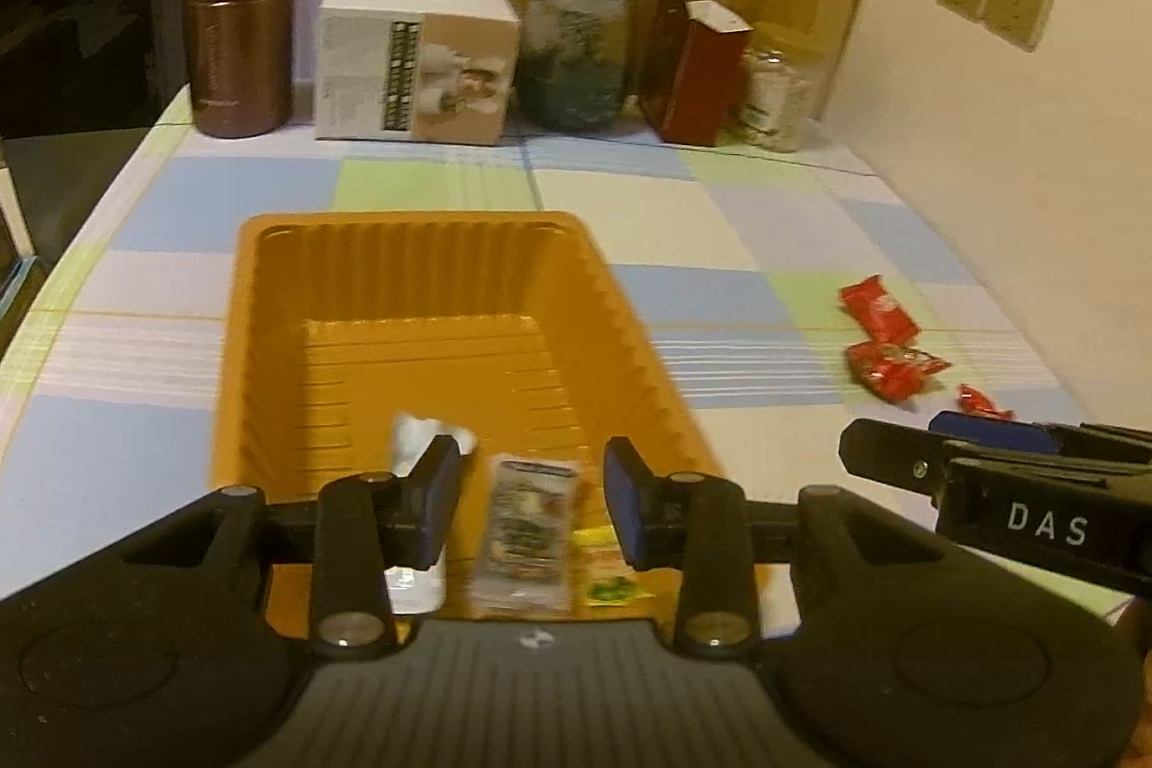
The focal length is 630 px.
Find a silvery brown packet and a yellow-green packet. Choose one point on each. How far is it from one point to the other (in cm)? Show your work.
Silvery brown packet: at (531, 526), depth ≈ 26.9 cm
Yellow-green packet: at (609, 578), depth ≈ 26.7 cm
Difference in the image plane ≈ 4.4 cm
Depth difference = 26.9 - 26.7 = 0.2 cm
Total distance = √(difference in the image plane² + depth difference²) = √(4.4² + 0.2²) = 4.4 cm
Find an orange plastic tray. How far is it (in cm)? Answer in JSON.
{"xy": [276, 304], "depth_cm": 33.9}
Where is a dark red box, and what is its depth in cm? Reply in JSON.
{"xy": [695, 70], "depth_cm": 60.5}
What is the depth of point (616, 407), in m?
0.32
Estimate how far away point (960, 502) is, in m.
0.12
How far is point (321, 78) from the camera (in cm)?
52.3
